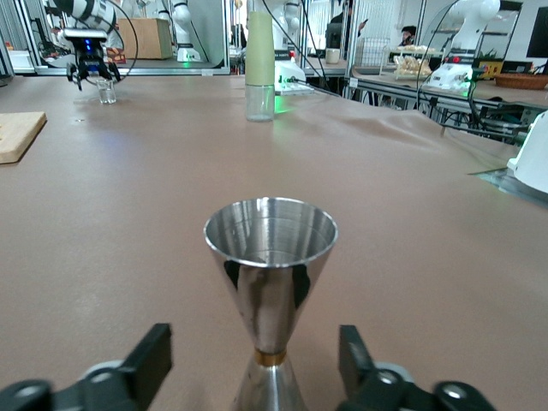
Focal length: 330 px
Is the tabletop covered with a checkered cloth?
No

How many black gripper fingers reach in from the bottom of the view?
Two

Can you tell how far the point at column 66, row 201 is from the camera? Measure in centimeters.
38.8

I want the one farther from the camera, the steel jigger @ column 271, row 256 or the tall olive-green bottle @ column 260, row 56.
tall olive-green bottle

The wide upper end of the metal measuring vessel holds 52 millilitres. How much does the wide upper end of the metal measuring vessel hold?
It holds 52 millilitres.

Am I right that the point at column 494, row 289 is closer to the camera than the point at column 171, row 77, or not?
yep

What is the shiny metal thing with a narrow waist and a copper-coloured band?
A jigger

Report the depth value at the point at column 276, row 177. Measure in centimeters.
47.9

